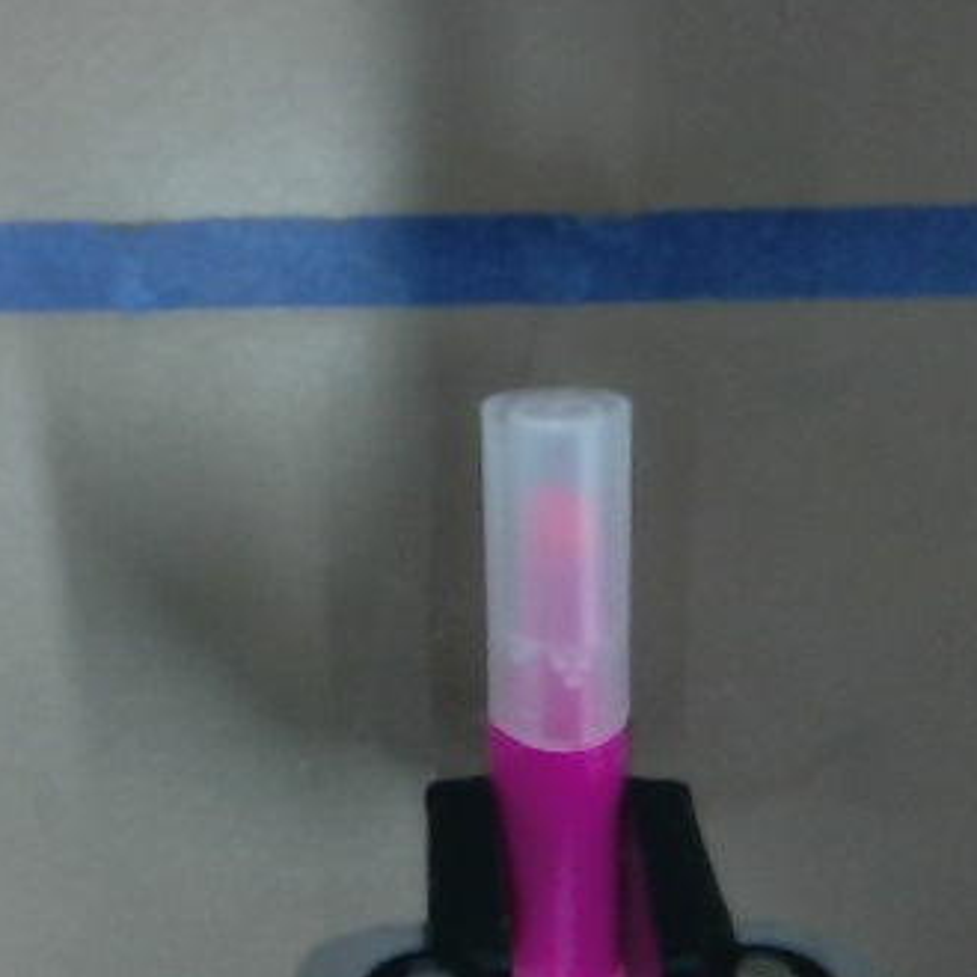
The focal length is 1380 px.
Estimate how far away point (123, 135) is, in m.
0.15
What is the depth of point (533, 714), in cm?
14.6
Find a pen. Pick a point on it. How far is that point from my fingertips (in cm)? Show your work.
Where the fingertips would meet: pixel (557, 867), depth ≈ 16.0 cm
Pen: pixel (556, 503), depth ≈ 14.3 cm
Forward = object depth - fingertip depth = 14.3 - 16.0 = -1.7 cm
Right of the fingertips ≈ -0.1 cm
Down from the fingertips ≈ -4.4 cm
Total distance = √(forward² + right² + down²) = √((-1.7)² + (-0.1)² + (-4.4)²) = 4.7 cm
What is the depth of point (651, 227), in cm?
15.3
